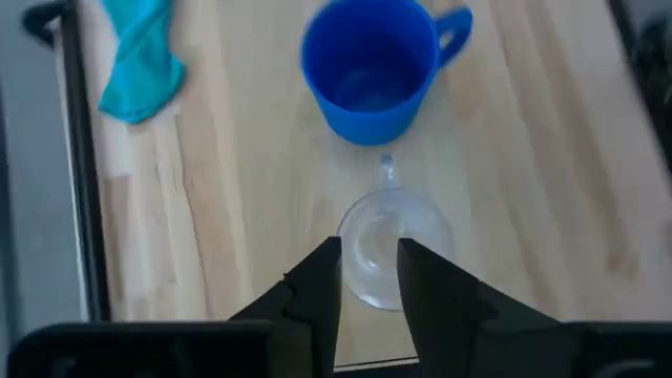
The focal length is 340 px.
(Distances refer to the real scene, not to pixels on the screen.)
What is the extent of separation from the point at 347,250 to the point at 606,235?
33.8 cm

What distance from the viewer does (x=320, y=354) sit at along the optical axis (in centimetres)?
6.6

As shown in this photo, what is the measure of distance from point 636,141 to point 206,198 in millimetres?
553

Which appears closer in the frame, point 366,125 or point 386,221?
point 366,125

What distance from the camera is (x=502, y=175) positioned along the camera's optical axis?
0.426 m

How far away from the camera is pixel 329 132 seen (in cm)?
30.6

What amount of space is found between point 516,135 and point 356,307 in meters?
0.305

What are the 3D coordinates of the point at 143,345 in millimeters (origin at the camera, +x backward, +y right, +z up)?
(-35, -20, -16)

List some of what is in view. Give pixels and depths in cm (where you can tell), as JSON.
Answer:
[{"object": "dark blue mug", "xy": [368, 67], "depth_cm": 27.8}, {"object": "clear glass mug", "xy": [394, 247]}]

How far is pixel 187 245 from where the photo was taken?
0.458 metres

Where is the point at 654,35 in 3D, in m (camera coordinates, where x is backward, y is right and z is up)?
(-0.390, 0.364, 0.182)

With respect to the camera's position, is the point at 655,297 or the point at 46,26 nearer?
the point at 655,297

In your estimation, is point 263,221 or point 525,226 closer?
point 263,221

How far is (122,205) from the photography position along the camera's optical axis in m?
0.474

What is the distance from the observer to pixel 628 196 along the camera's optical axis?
1.336 feet

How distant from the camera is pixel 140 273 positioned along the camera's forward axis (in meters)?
0.460

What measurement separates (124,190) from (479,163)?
485 millimetres

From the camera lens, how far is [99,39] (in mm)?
506
